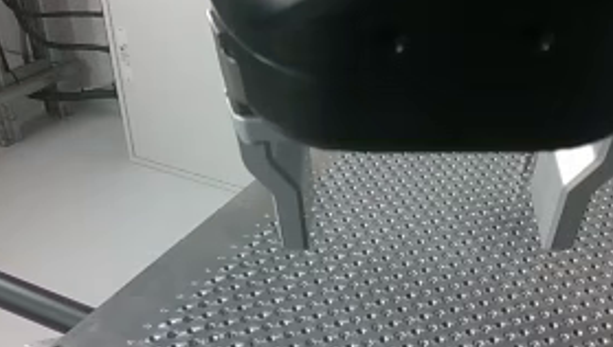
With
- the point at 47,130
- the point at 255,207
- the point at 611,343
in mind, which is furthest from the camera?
the point at 47,130

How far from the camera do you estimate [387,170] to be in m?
0.753

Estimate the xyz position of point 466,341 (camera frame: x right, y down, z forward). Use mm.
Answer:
(128, 134, 517)

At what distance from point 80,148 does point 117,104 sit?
0.320 meters

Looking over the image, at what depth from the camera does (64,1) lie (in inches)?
87.37

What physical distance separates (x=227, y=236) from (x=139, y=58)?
1.332 m

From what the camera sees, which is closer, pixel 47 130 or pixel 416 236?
pixel 416 236

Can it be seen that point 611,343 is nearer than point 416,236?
Yes

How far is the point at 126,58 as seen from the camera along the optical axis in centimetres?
189.3

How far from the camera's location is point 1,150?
7.197 feet

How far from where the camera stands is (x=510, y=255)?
24.20 inches

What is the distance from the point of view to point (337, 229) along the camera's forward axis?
654mm

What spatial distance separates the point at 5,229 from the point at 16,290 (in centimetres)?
133.4

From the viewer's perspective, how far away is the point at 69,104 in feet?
7.894

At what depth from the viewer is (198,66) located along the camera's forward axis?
1.793m

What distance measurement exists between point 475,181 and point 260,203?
0.242m

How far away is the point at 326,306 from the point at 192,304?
0.111 meters

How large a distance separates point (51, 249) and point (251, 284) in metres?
1.326

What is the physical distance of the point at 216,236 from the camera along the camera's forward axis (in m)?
0.643

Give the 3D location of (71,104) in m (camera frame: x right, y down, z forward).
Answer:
(-0.802, -0.234, 2.417)

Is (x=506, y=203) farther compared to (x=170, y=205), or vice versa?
(x=170, y=205)

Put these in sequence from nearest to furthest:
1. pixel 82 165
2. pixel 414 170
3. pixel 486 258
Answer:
pixel 486 258 → pixel 414 170 → pixel 82 165

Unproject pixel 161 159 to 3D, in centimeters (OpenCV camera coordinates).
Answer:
(-42.3, -4.0, 202.6)
